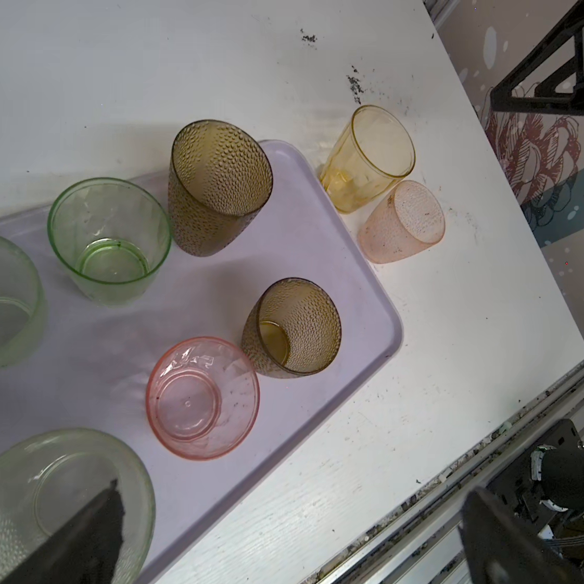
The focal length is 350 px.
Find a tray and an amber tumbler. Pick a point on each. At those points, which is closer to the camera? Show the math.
Tray: at (79, 382), depth: about 26.7 cm
Amber tumbler: at (221, 170), depth: about 31.4 cm
Compare the depths: 26.7 < 31.4
Closer: tray
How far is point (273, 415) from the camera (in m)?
0.33
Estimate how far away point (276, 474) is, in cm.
31.3
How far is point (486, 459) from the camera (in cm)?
43.9
